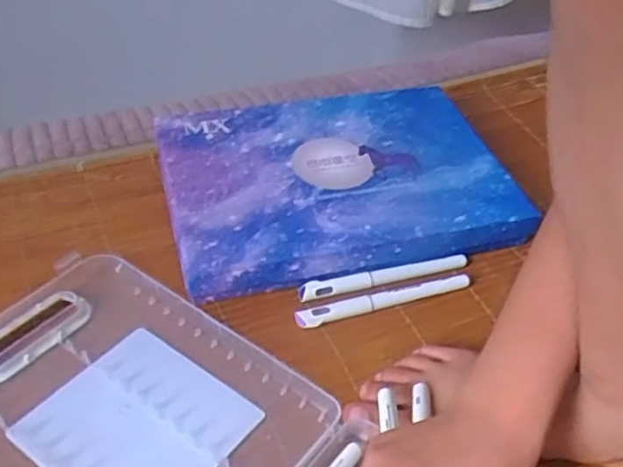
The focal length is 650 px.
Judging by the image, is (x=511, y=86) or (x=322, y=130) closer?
(x=322, y=130)

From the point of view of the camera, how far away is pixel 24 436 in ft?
1.214

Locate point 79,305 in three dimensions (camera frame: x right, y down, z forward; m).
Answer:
(-0.158, 0.049, 0.442)

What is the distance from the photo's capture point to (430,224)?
480mm

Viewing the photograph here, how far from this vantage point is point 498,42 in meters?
0.743

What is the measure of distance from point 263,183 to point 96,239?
0.138 m

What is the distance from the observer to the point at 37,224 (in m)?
0.514

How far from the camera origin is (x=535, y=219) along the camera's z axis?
1.622 ft

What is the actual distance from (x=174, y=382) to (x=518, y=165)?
37.1 cm

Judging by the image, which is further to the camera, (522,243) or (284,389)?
(522,243)

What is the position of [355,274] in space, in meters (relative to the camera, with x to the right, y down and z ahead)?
(0.033, 0.030, 0.473)

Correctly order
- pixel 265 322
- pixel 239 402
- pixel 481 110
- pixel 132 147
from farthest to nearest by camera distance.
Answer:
pixel 481 110
pixel 132 147
pixel 265 322
pixel 239 402

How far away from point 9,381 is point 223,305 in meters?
0.144

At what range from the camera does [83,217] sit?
1.713 ft

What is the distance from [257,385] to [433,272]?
0.540 feet

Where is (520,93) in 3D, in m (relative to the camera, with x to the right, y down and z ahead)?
(0.217, -0.145, 0.668)

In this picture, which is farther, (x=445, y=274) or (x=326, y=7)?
(x=326, y=7)

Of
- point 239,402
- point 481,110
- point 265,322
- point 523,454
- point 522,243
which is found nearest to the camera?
point 523,454

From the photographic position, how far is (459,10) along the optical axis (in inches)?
40.00

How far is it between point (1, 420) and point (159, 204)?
213 millimetres

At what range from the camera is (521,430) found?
0.291 meters

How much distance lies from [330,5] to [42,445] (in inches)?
39.97

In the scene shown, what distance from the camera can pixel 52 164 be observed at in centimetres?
56.4
